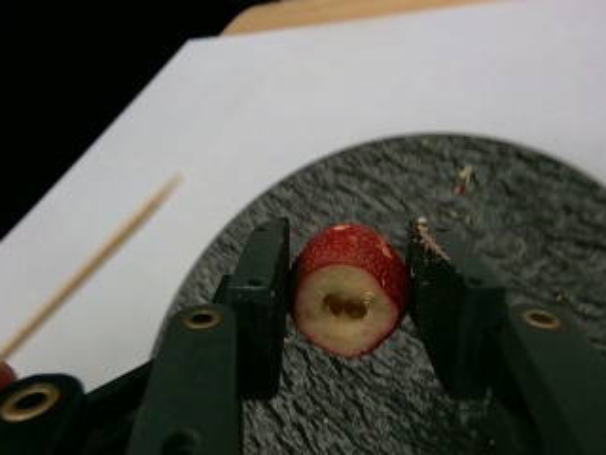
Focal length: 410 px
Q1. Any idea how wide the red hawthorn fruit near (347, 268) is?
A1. approx. 0.030 meters

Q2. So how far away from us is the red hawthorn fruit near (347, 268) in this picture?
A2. approx. 0.094 meters

